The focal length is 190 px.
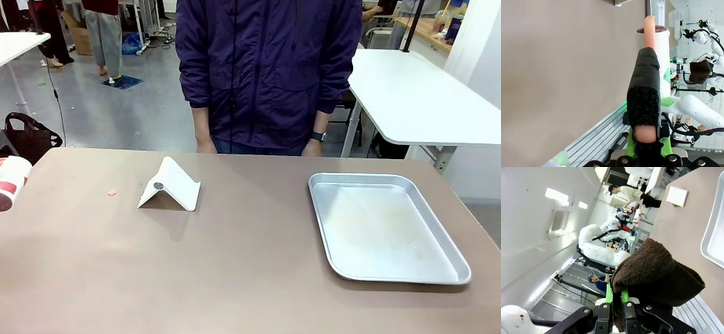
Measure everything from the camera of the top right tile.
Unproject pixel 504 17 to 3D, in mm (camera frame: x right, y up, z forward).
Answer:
(-165, 96, 237)

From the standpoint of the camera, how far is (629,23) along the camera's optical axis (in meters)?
0.661

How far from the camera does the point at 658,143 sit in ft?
0.361

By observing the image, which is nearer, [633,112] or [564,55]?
[633,112]

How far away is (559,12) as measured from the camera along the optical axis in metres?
0.343

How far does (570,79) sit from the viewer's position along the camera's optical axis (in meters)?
0.399

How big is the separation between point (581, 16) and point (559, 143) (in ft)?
0.934

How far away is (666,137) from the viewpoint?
0.124 m

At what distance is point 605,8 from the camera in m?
0.500

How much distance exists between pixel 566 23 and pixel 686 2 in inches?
140.23

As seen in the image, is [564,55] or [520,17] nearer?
[520,17]

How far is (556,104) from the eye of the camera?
1.194 feet

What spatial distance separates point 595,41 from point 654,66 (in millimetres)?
365

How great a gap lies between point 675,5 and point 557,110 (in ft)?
11.948

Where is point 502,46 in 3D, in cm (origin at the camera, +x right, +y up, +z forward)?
(-16.5, 5.3, 24.4)

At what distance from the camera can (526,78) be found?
0.292 m

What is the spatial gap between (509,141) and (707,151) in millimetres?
4290

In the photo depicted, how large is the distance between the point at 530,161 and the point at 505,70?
16.8 cm

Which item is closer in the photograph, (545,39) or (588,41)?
(545,39)

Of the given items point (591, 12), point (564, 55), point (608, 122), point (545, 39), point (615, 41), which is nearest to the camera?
point (545, 39)

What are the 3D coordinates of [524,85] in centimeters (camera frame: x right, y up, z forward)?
(-14.6, -0.5, 29.0)

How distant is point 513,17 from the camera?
252 mm

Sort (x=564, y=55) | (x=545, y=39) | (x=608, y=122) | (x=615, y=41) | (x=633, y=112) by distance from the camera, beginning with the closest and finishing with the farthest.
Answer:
(x=633, y=112) → (x=545, y=39) → (x=564, y=55) → (x=615, y=41) → (x=608, y=122)
